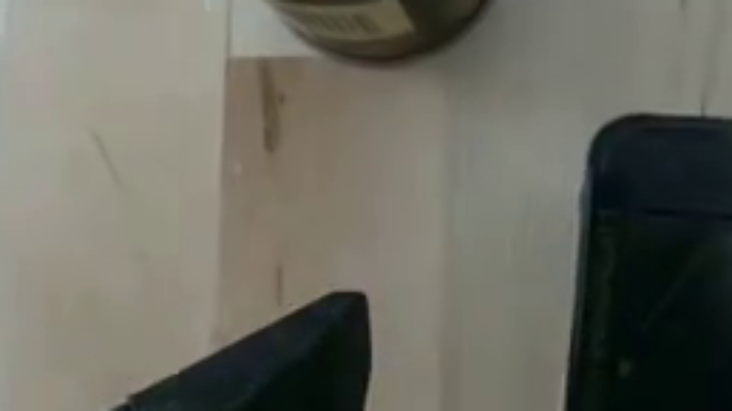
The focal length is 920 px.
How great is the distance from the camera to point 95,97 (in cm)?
19.6

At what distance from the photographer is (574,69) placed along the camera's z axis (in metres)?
0.176

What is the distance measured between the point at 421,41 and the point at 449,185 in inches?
1.12

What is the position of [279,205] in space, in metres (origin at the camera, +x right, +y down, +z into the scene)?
(-0.016, 0.000, 0.187)

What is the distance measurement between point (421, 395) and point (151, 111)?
0.254 ft

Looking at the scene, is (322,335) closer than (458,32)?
Yes

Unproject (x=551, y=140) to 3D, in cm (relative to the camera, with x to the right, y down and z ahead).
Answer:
(3.6, -1.3, 17.6)

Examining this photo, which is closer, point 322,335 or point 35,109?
point 322,335

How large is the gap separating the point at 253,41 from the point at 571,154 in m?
0.067

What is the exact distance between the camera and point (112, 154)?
19.5 cm

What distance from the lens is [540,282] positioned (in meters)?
0.175

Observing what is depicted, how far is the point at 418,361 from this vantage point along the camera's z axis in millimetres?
179

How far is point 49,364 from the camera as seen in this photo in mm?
195

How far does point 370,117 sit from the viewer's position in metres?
0.184

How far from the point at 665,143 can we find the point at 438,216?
0.294 ft

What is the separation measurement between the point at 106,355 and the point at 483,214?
0.078 m

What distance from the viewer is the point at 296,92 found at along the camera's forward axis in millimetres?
188

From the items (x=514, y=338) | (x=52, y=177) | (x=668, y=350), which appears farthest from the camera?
(x=52, y=177)

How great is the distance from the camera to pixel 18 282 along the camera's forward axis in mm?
197

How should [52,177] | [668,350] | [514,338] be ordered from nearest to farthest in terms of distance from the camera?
[668,350], [514,338], [52,177]

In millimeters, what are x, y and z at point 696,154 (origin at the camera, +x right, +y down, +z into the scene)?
(34, -5, 91)

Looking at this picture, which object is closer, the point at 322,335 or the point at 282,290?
the point at 322,335
